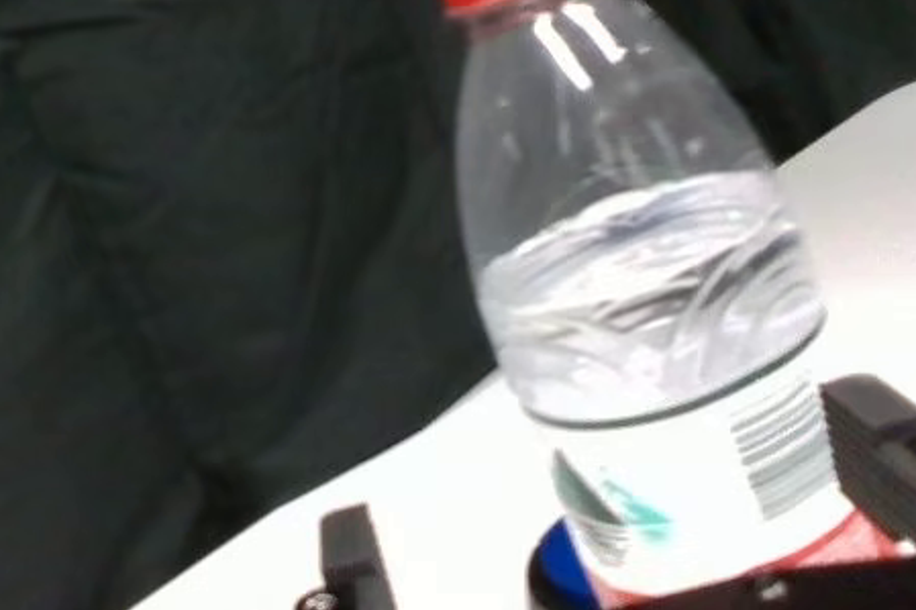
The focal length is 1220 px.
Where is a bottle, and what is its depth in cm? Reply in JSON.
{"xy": [653, 311], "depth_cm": 22.3}
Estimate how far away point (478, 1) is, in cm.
23.6
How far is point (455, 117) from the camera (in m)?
0.603
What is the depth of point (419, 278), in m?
0.602
